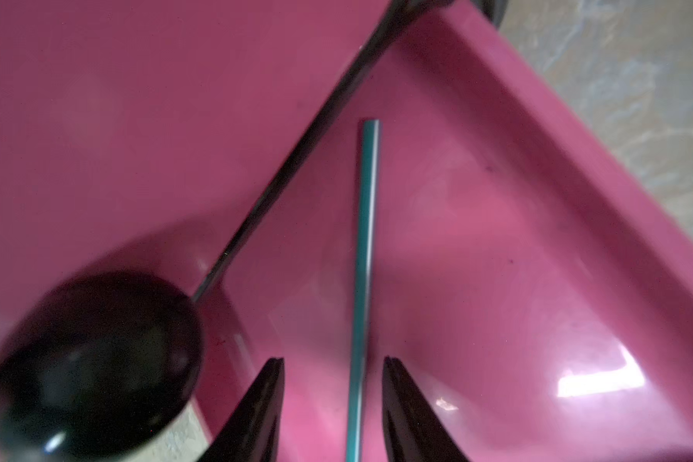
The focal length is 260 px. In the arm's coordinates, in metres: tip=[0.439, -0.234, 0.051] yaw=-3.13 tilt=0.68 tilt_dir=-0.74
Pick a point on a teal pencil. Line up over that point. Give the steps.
Teal pencil: at (370, 132)
Going straight down, the gripper lands at: (356, 353)
Error right in the image ≈ 0.008 m
Error up in the image ≈ 0.084 m
Image right, in the arm's axes = (cos(yaw), sin(yaw)) = (cos(-3.13), sin(-3.13)) = (-1.000, -0.012)
Image up, in the arm's axes = (-sin(yaw), cos(yaw)) = (0.012, -1.000)
Move = error right * image right + error up * image up = 0.008 * (-1.000, -0.012) + 0.084 * (0.012, -1.000) = (-0.007, -0.084) m
New position = tip + move = (0.439, -0.234) + (-0.007, -0.084) = (0.432, -0.318) m
Distance to move = sqrt((-0.007)^2 + (-0.084)^2) = 0.084 m
Lined up to begin with (within 0.02 m)? 0.084 >= 0.02, so no
